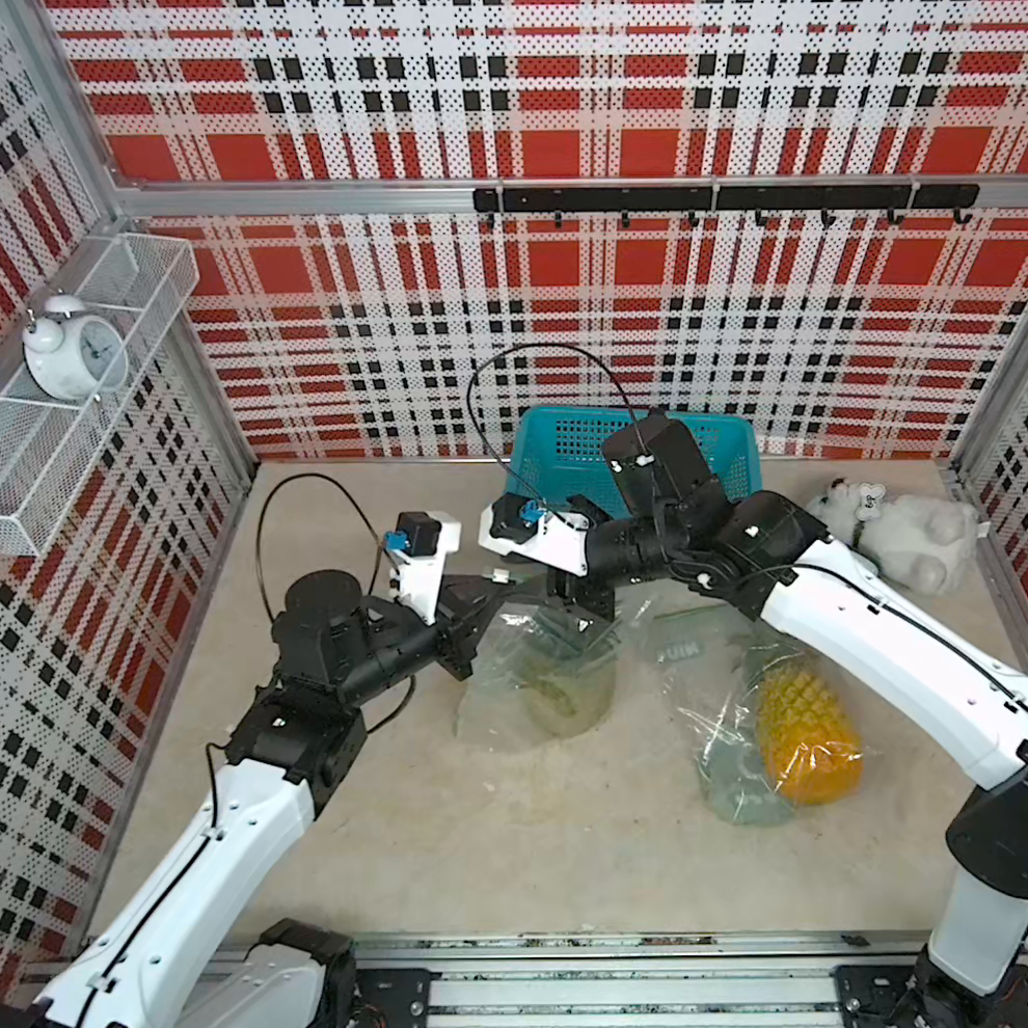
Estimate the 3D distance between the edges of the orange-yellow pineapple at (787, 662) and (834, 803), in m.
0.162
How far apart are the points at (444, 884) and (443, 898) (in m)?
0.015
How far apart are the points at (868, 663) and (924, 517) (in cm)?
57.9
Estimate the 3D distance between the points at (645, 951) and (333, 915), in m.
0.333
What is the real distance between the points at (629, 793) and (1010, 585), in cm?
68.2
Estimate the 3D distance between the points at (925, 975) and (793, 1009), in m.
0.154
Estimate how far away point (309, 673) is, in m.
0.569
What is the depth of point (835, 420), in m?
1.233
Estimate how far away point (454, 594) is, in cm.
66.7
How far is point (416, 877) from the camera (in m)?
0.837
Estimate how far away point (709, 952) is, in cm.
80.5
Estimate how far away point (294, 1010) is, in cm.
60.8
